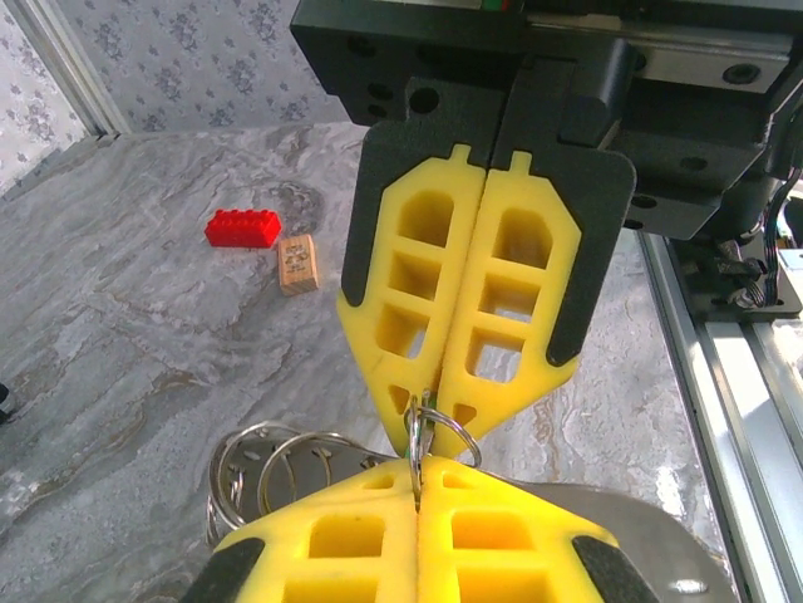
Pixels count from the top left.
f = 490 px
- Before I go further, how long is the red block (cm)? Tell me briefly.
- It's 6.9 centimetres long.
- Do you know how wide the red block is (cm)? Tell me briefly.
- About 3.4 centimetres across.
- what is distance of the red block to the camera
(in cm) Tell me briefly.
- Depth: 45.9 centimetres.
